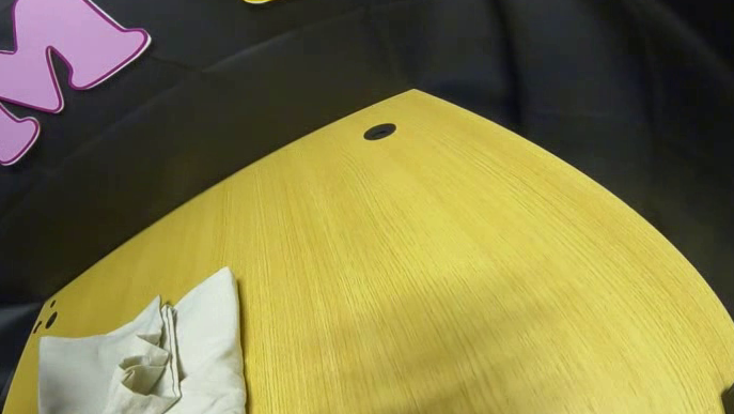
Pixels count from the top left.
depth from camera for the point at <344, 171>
49.7 centimetres.
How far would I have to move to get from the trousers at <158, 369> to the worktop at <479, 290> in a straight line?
30.6 centimetres.
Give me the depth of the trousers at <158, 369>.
24.7 centimetres.
